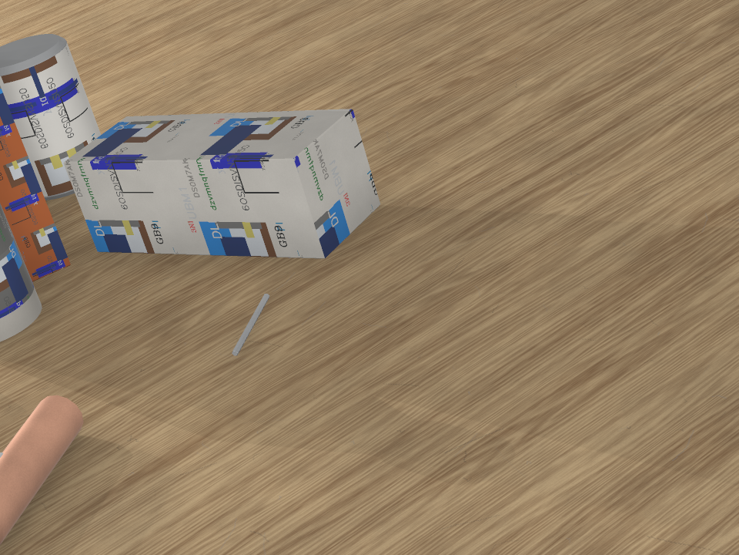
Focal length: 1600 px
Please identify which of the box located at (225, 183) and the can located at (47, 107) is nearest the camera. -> box
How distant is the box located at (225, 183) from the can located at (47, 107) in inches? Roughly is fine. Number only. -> 10
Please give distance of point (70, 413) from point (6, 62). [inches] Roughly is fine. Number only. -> 16
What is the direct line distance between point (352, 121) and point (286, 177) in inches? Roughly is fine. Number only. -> 3
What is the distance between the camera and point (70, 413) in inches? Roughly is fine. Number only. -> 34
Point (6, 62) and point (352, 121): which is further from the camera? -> point (6, 62)
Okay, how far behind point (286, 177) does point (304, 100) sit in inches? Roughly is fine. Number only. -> 11
